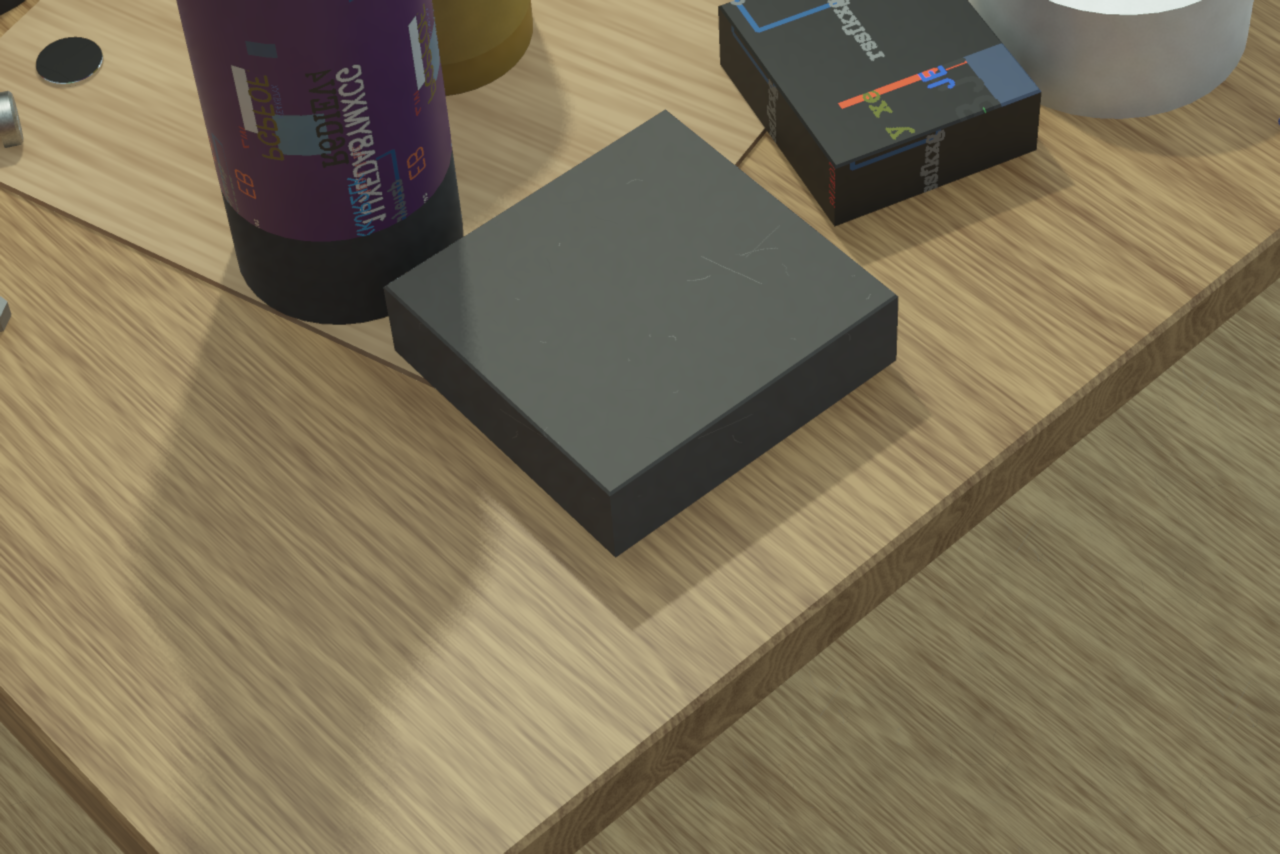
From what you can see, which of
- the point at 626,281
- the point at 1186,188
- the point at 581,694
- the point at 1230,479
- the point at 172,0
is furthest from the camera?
the point at 1230,479

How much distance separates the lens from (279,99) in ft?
2.777

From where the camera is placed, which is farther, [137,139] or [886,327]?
[137,139]

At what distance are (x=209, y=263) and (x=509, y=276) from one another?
0.115 metres

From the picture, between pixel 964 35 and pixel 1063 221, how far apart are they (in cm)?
7.2

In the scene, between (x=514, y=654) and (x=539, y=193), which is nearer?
(x=514, y=654)

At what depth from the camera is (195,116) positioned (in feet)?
3.246

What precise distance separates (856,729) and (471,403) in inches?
37.17

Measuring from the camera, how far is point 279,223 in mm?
892

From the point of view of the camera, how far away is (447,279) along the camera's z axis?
892mm

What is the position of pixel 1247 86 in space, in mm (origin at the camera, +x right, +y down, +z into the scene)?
(209, -117, 978)

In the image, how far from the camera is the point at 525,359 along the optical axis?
0.870 metres

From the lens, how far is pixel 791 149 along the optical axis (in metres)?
0.953

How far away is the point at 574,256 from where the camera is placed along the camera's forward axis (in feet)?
2.939

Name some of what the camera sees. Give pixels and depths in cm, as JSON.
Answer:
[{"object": "box", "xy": [879, 94], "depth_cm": 93.9}]

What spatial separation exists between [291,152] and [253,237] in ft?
0.168

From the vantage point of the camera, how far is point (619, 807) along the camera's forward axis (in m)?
0.833

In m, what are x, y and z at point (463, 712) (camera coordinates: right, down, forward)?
(-0.052, 0.083, 0.832)
